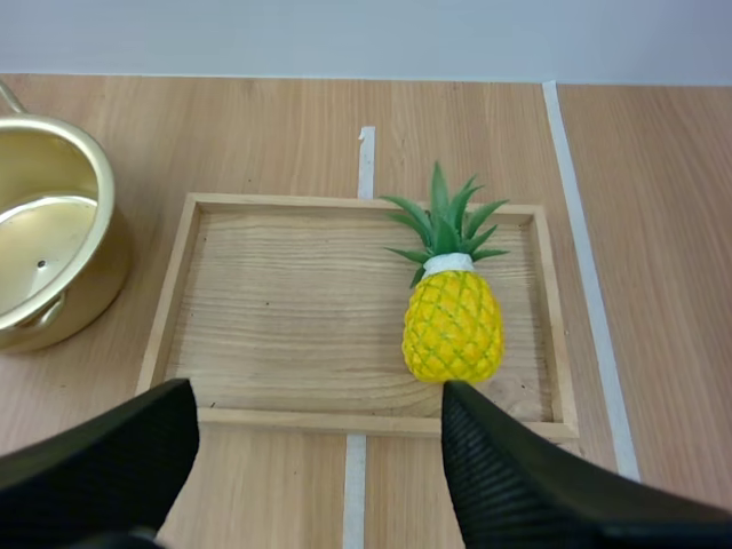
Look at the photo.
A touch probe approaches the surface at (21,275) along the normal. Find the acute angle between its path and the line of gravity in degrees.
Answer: 2 degrees
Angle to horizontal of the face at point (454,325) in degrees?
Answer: 10 degrees
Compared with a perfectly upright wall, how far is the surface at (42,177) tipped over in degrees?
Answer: 11 degrees
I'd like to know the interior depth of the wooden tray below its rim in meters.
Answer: 0.015 metres
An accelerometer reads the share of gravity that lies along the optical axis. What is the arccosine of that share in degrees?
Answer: 26 degrees
